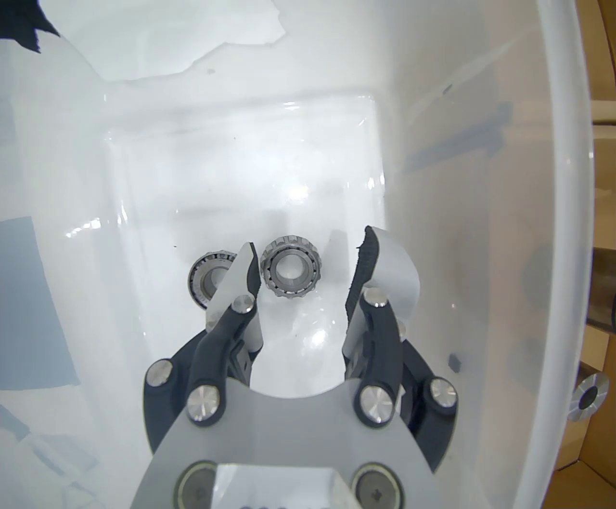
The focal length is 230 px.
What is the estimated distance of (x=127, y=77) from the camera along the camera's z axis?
0.428 ft

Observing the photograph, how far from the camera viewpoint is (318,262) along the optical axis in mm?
139

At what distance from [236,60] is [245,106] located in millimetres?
28

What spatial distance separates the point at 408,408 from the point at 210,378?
6.0 centimetres

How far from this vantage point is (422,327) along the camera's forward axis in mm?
135

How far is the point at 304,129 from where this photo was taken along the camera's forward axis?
0.139m

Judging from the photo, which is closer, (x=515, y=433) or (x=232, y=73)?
(x=515, y=433)

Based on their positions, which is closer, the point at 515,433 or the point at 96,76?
the point at 515,433

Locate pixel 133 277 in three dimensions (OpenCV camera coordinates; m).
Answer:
(-0.107, 0.021, 0.145)

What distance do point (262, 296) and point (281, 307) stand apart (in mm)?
15

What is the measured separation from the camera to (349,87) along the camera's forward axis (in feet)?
0.440

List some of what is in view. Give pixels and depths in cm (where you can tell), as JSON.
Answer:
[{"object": "bearing", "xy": [290, 273], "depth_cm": 14.4}, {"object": "clear tub", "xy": [481, 193]}]

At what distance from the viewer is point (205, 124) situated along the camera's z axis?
0.136 metres

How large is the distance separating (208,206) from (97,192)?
6.9 centimetres

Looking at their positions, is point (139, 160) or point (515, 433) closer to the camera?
point (515, 433)

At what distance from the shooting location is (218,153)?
13.9 centimetres

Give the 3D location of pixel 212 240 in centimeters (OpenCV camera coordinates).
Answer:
(-5.5, -0.3, 14.6)

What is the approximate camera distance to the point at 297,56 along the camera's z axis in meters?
0.134
